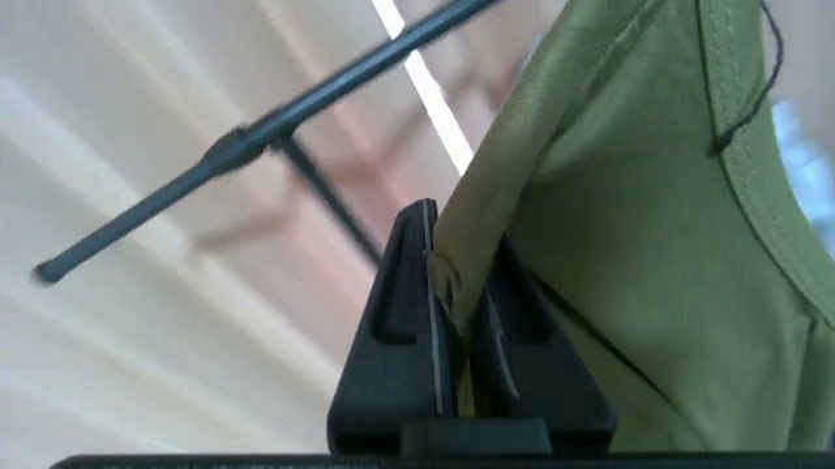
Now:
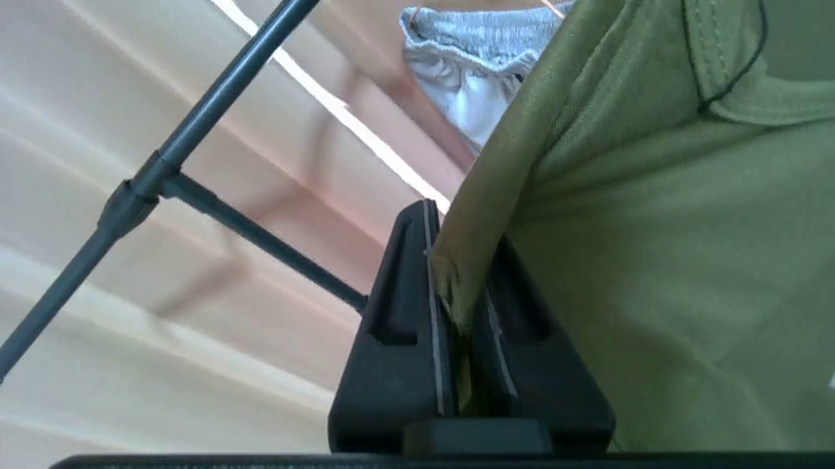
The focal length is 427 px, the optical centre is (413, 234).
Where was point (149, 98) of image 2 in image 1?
[272, 44]
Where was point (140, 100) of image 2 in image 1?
[262, 44]
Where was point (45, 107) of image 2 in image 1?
[174, 25]
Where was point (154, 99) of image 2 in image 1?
[276, 47]
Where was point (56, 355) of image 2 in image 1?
[102, 258]
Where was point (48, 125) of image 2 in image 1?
[171, 44]
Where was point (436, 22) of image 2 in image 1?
hidden
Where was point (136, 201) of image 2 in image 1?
[247, 148]
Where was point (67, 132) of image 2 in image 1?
[186, 54]
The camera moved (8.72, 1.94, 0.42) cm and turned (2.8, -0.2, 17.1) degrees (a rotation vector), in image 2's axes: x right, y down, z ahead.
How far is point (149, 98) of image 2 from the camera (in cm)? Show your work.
Match in image 1: (272, 44)
Lens distortion: small
Corrected for the turn = (272, 44) rotated by (-2.8, 0.2, -17.1) degrees = (230, 117)
Shift in x = 230 − 149 = 81 px
Pixels from centre = 230 − 413 = -183 px
Depth = (focal length × move right − pixels from centre × move ahead) ÷ shift = (427 × 8.72 − (-183) × 0.42) ÷ 81 = (3723.44 − (-76.86)) ÷ 81 = 3800.3 ÷ 81 = 46.9 cm
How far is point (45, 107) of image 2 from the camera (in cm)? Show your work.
Match in image 1: (174, 25)
Lens distortion: small
Corrected for the turn = (174, 25) rotated by (-2.8, 0.2, -17.1) degrees = (133, 127)
Shift in x = 133 − 45 = 88 px
Pixels from centre = 133 − 413 = -280 px
Depth = (focal length × move right − pixels from centre × move ahead) ÷ shift = (427 × 8.72 − (-280) × 0.42) ÷ 88 = (3723.44 − (-117.6)) ÷ 88 = 3841.04 ÷ 88 = 43.6 cm
